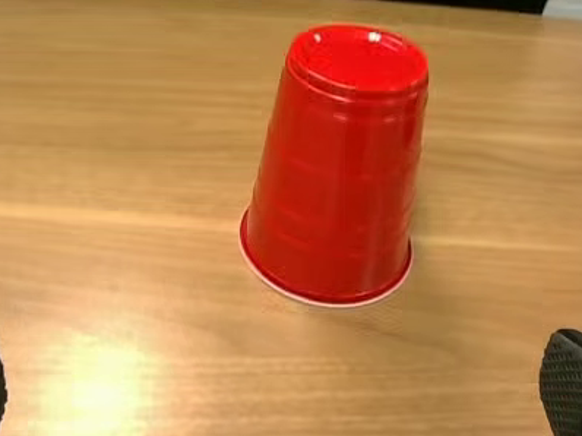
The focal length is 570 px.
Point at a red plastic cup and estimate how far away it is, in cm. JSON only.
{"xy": [325, 234], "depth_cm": 26.3}
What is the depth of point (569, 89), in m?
0.479
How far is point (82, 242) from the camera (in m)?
0.304
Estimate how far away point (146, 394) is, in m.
0.240
